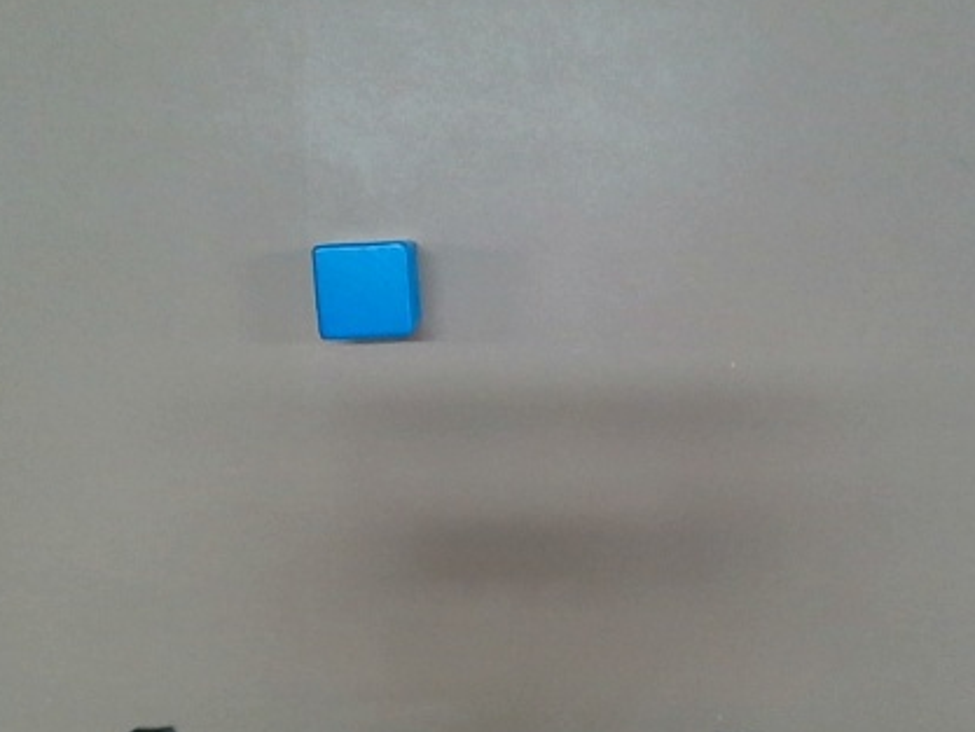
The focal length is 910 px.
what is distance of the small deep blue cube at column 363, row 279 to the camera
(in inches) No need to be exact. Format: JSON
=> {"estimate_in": 19}
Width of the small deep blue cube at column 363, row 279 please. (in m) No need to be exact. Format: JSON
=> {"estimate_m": 0.05}
